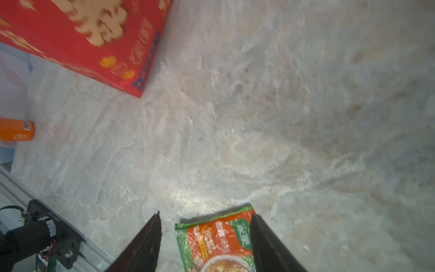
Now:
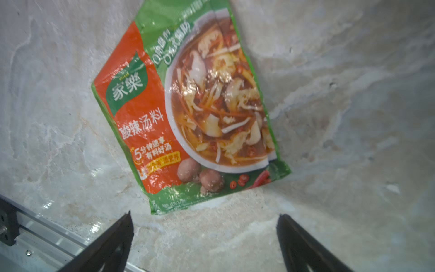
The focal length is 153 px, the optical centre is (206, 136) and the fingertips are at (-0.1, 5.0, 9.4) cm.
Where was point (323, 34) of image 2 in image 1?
[265, 169]
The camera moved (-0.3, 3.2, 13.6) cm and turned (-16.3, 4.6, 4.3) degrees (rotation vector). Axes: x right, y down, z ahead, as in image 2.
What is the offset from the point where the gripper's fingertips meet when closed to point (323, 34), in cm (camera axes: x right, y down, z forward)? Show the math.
Match in image 1: (265, 169)
Lens distortion: small, but non-square pixels can throw off triangulation
Estimated depth ≈ 9.1 cm
Right of the camera ≈ 7.0 cm
Down from the camera ≈ -5.7 cm
Offset = (right, down, depth) - fingertips = (7.0, -5.7, 9.1) - (-0.1, 5.0, 9.4) = (7.1, -10.7, -0.3) cm
Would the fingertips close on that exact spot? no
